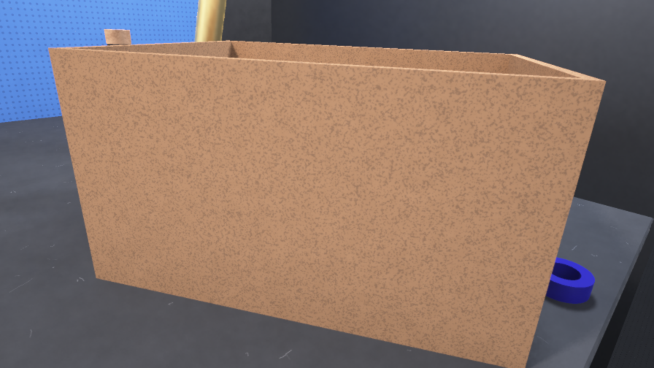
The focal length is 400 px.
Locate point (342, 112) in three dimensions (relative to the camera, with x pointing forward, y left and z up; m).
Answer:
(0.277, -0.011, 0.049)

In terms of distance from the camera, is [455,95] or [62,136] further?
[62,136]

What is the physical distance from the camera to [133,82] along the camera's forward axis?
0.31 metres

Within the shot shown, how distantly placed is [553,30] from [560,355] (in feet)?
2.55

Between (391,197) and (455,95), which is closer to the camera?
(455,95)

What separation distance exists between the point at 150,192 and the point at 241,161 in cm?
9.6

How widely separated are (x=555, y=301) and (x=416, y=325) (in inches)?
6.65

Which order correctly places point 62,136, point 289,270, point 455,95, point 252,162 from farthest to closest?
point 62,136 > point 289,270 > point 252,162 > point 455,95

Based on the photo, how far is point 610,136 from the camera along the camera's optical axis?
2.752 ft

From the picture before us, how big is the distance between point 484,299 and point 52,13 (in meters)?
1.17

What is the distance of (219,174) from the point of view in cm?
32.1

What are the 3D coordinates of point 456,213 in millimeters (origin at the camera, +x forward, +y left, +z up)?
(280, -91, -21)

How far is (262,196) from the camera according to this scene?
31.7cm

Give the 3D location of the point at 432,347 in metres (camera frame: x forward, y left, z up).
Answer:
(0.324, -0.086, -0.133)

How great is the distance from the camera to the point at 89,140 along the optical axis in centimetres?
34.4

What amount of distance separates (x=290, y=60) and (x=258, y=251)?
328 mm

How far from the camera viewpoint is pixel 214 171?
0.32 m

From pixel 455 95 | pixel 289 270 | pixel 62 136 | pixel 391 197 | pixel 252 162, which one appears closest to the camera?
pixel 455 95

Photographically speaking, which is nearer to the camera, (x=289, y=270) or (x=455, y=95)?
(x=455, y=95)

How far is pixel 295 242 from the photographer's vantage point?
32.4cm

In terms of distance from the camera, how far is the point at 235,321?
35.0cm

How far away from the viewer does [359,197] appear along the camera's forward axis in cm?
29.6

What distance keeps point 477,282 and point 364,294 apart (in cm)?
8.8
